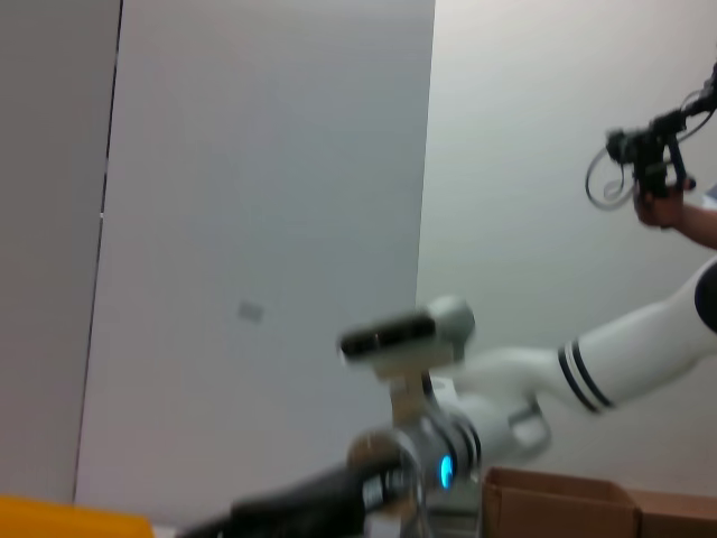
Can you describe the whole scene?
A white robot arm with dark bands and a glowing blue light reaches in from the right, in front of plain pale panels. A hand holds a black device with a looping cable at the upper right. Brown boxes sit near the bottom right, and something bright orange shows in the bottom left corner.
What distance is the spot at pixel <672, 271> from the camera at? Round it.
around 2.4m
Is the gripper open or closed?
Can't tell from this view
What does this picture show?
It shows a blurry white robot arm in front of pale wall panels, with a person's hand holding a dark device at the right.
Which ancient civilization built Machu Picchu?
Machu Picchu was built by the Inca.
